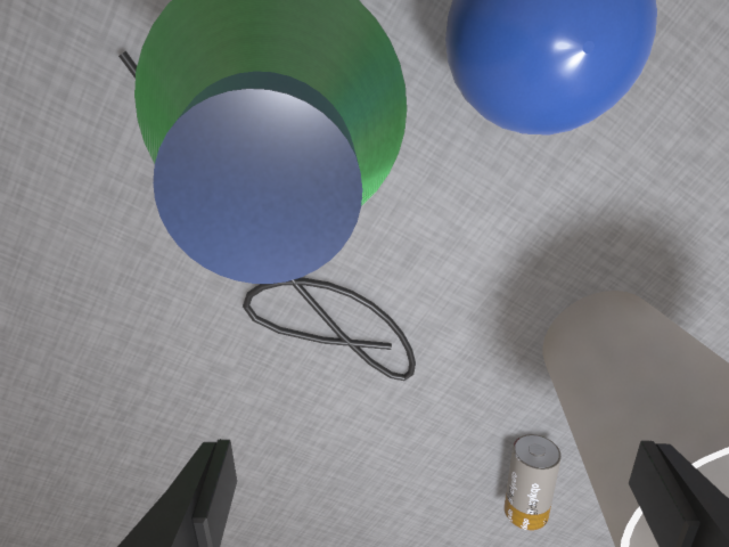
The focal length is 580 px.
Q: Depth estimate for the bottle @ column 268, row 133, please. Report lengths in m. Answer in JSON.
A: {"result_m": 0.080}
Q: Find the real distance, not the image one, between the ball @ column 547, row 58 and the bottle @ column 268, row 133. Report lengths in m. Answer in JSON.
A: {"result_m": 0.118}
Q: Tell me the distance between point column 150, row 130 and the cup @ column 636, row 398. Report lengths in m. Answer in JSON.
A: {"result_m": 0.196}
Q: How far away does point column 204, row 278 sit from the point where this was shot? Report lengths in m. Answer in JSON.
A: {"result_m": 0.265}
Q: Please report the distance between the lens and the ball @ column 547, row 58. Report lengths in m. Answer in JSON.
A: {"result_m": 0.168}
Q: depth of the battery @ column 531, row 481
Report lengths in m. Answer in JSON.
A: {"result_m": 0.316}
